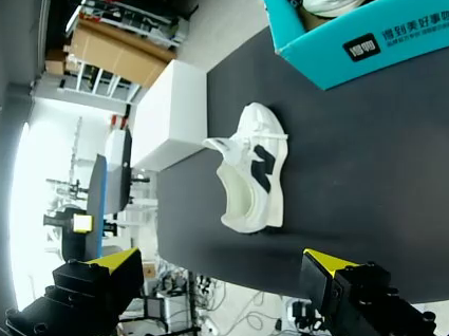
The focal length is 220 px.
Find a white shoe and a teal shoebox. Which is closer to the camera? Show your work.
White shoe: at (256, 152), depth ≈ 44.4 cm
Teal shoebox: at (344, 59), depth ≈ 30.0 cm
Depths: 30.0 < 44.4
Answer: teal shoebox
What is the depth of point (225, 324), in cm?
158.4
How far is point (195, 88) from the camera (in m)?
0.72
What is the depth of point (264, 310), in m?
1.32
